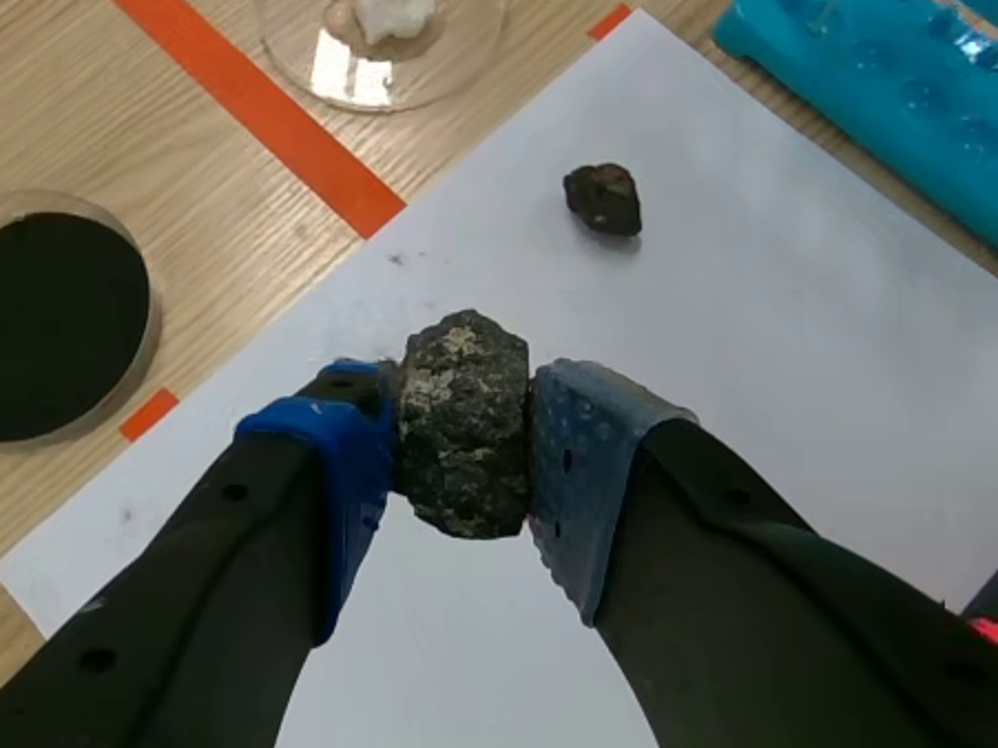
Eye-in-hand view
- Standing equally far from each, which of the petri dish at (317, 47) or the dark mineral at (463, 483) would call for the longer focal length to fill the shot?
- the dark mineral
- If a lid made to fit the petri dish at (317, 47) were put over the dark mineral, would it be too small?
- no
